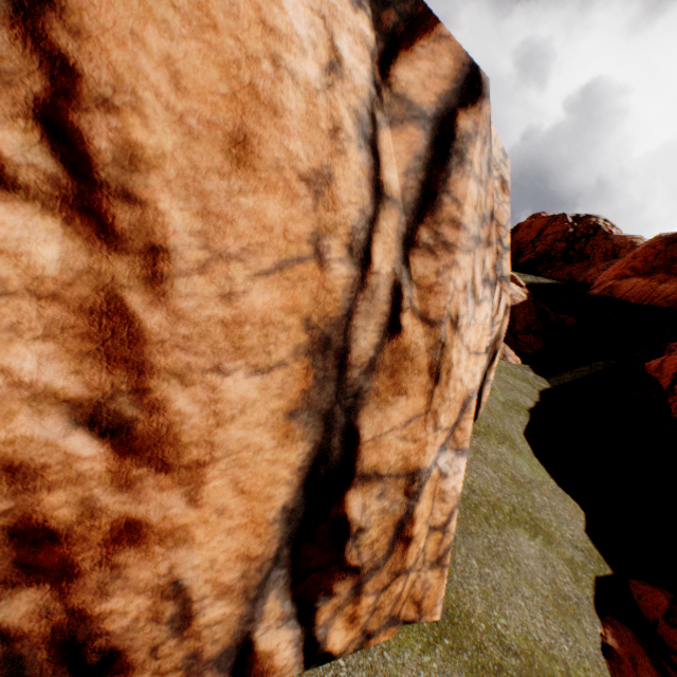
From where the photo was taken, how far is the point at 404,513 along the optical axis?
447 cm

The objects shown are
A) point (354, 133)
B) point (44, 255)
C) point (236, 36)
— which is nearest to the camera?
point (44, 255)

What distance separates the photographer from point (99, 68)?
6.77ft

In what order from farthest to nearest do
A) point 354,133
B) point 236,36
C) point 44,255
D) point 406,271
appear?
point 406,271 → point 354,133 → point 236,36 → point 44,255

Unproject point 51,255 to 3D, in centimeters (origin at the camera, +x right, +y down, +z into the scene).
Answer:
(-179, -52, 212)

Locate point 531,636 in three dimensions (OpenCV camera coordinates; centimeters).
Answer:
(330, 509, 578)

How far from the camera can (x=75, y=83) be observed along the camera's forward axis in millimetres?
2010

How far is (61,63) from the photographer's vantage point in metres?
1.95

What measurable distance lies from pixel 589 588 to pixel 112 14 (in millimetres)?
11536

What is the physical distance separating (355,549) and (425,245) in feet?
12.3

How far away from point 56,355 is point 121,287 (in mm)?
601

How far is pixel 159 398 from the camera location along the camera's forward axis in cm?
262

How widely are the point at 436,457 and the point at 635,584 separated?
7.63 m

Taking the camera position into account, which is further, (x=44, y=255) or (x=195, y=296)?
(x=195, y=296)

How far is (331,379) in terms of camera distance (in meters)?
3.44

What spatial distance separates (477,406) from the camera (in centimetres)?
696

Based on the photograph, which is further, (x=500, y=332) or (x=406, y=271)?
(x=500, y=332)

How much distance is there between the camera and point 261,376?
3.03 metres

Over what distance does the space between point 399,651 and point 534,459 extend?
8.21m

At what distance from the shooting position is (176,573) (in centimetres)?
297

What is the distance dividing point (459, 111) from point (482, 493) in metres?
8.01

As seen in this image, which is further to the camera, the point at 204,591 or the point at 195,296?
the point at 204,591

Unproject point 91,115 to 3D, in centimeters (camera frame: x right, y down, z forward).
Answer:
(-152, -137, 209)
